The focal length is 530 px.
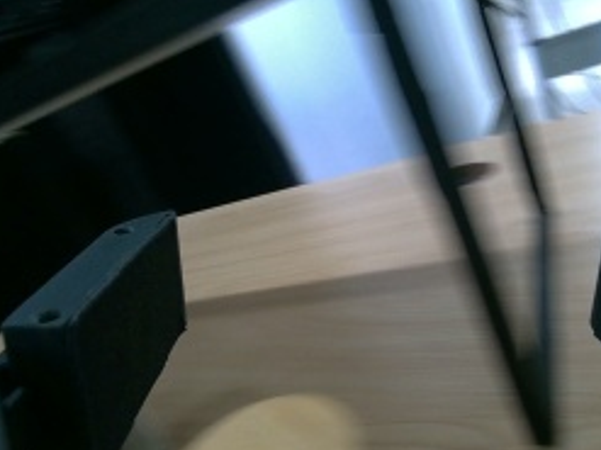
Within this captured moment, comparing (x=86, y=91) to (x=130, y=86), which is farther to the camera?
(x=130, y=86)

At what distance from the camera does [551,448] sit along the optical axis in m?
0.213

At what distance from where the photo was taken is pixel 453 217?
17.2cm

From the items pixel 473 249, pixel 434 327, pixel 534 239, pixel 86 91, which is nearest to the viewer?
pixel 473 249

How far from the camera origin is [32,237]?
4.847 ft

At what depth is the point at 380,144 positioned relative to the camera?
1.995 metres

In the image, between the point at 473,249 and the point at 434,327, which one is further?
the point at 434,327

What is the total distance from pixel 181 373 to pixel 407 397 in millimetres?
188

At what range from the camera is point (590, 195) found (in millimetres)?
360

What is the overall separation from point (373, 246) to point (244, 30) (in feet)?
5.443

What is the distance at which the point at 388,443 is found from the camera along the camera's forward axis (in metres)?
0.254

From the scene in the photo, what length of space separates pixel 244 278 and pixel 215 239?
5.69 inches

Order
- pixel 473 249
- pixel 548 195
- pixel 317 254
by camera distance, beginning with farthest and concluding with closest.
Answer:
pixel 317 254 > pixel 548 195 > pixel 473 249

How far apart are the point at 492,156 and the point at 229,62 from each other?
5.098ft

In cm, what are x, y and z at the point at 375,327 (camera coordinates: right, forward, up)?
(4.9, 34.0, -6.6)

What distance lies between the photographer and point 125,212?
5.692ft

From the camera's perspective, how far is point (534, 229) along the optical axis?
1.146 feet

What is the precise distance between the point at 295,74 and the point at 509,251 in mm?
1713

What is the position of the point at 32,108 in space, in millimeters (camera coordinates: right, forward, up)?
(-108, 222, 48)

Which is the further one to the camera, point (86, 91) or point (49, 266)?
point (49, 266)

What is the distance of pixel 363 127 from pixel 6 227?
120.4 cm

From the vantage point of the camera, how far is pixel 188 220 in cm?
74.6

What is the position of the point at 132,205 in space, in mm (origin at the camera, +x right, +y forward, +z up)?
(-530, 1729, 63)
